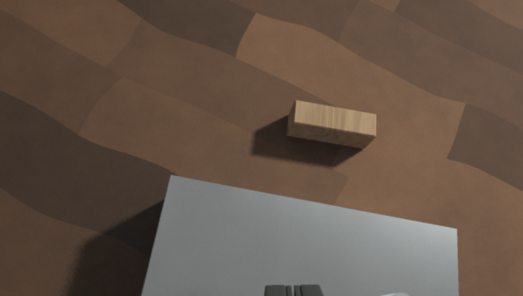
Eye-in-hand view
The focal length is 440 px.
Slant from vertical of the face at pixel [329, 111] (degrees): 90
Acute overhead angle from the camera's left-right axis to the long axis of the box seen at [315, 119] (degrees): 7
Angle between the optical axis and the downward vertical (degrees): 24
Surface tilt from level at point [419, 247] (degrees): 0
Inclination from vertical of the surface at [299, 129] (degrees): 0
